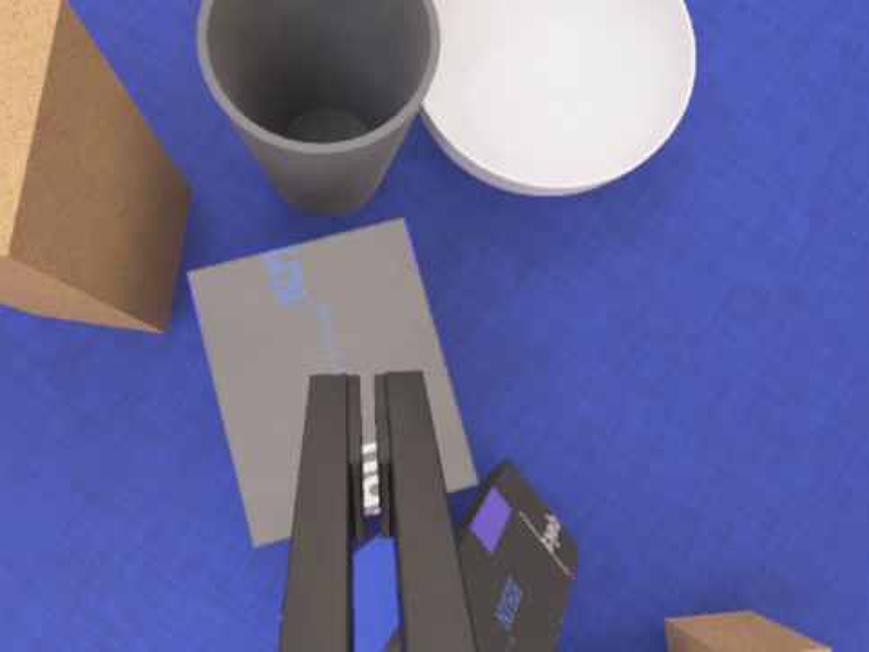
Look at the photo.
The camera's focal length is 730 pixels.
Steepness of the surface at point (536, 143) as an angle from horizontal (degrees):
1
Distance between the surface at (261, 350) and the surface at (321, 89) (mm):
141
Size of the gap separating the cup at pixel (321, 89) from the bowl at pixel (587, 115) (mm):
6
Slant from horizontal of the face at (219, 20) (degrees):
84
